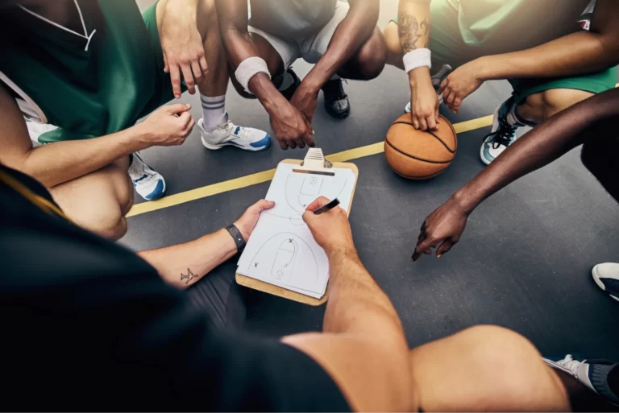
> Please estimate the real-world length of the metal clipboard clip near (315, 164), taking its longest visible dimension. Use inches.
4.6 inches
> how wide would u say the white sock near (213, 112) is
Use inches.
3.3 inches
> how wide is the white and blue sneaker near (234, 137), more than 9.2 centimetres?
yes
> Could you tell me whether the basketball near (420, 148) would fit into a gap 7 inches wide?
no
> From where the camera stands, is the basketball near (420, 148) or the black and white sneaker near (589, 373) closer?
the black and white sneaker
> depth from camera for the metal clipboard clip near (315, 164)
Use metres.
1.157 metres
